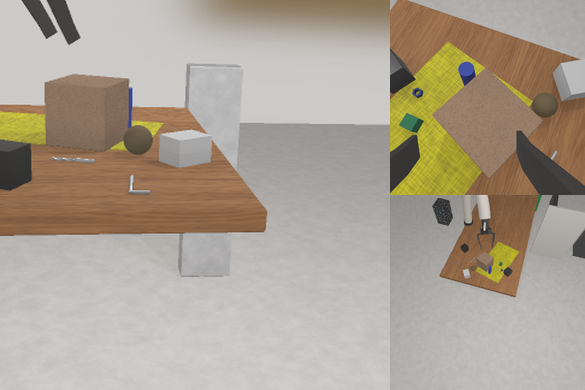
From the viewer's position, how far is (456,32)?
0.36 m

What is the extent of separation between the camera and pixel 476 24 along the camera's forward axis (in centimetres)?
36.3

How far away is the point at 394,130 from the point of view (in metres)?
0.29

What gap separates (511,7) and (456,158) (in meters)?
1.59

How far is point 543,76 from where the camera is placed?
323mm

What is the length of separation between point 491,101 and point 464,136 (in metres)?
0.06

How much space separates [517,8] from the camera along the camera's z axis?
1530 millimetres

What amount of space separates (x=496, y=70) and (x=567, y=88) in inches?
5.30

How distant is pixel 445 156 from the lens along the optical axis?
0.912 ft

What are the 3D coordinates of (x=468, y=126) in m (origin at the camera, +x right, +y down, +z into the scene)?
(-0.023, 0.035, 0.199)

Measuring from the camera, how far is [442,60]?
33.5cm

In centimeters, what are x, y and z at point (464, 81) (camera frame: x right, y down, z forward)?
(-3.6, -2.6, 26.0)

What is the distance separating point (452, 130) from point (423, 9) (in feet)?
1.03

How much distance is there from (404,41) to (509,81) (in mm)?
236

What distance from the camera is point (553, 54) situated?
33.8 cm

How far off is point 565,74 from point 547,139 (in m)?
0.12

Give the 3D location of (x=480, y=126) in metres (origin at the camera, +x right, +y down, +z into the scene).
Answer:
(-0.009, 0.035, 0.199)

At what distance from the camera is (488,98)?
209 mm
